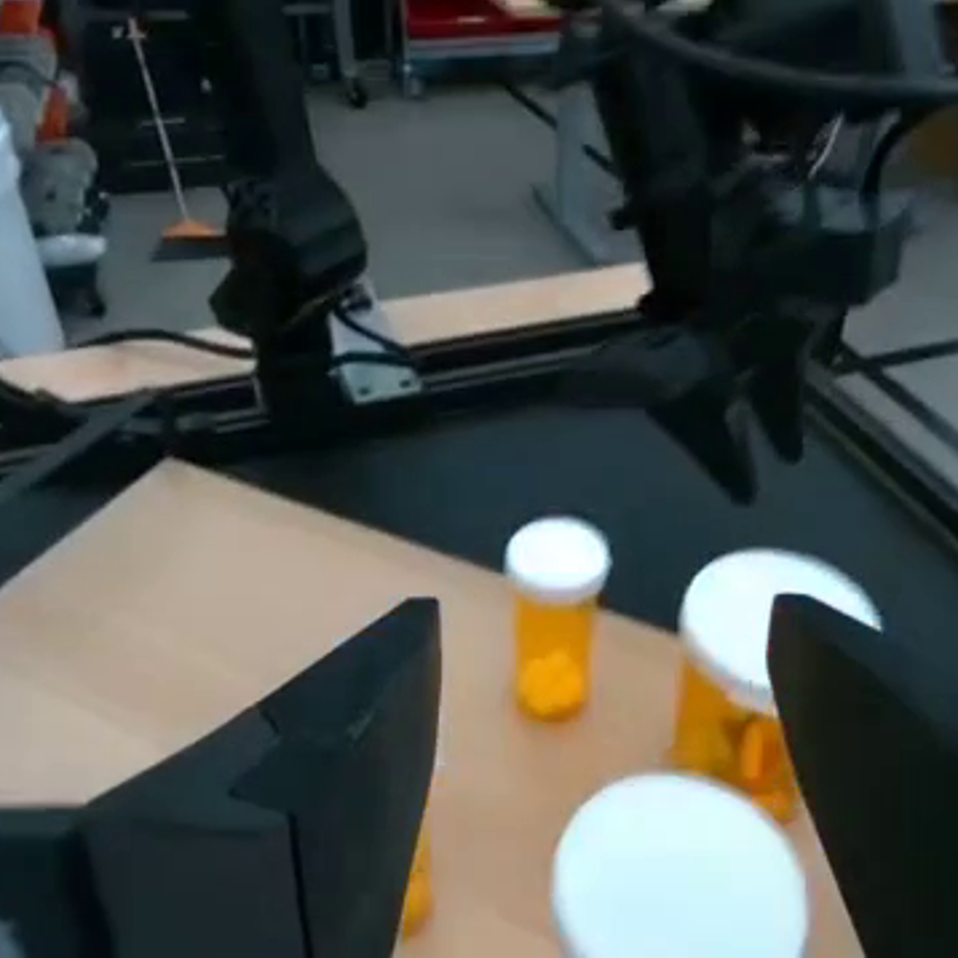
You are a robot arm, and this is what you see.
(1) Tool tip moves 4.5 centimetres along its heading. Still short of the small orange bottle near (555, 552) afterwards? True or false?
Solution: True.
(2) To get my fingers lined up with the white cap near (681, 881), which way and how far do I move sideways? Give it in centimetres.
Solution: Right: 1.8 centimetres.
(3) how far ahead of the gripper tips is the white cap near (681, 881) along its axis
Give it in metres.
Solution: 0.024 metres.
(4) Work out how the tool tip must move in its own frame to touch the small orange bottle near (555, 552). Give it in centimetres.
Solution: Left: 0.1 centimetres; down: 4.2 centimetres; forward: 11.2 centimetres.
